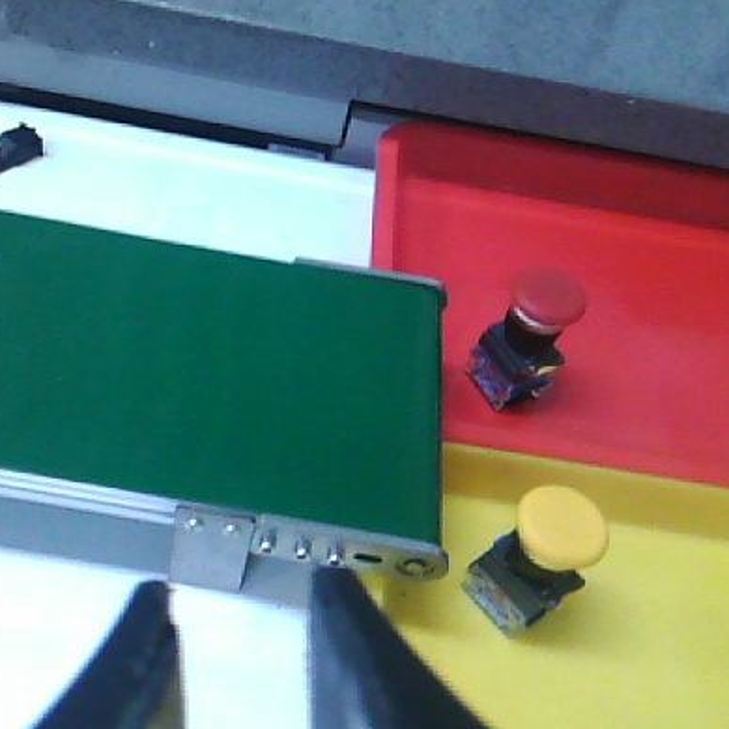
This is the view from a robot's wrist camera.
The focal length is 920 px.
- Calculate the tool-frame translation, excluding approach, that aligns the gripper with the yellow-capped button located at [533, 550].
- Right 0.116 m and down 0.120 m
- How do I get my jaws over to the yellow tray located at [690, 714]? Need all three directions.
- Right 0.198 m, down 0.208 m and forward 0.240 m
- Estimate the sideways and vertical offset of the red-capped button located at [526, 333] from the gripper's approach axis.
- Right 0.141 m and down 0.064 m
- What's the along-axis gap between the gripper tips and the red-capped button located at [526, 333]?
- 0.348 m
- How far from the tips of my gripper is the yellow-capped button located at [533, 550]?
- 0.286 m
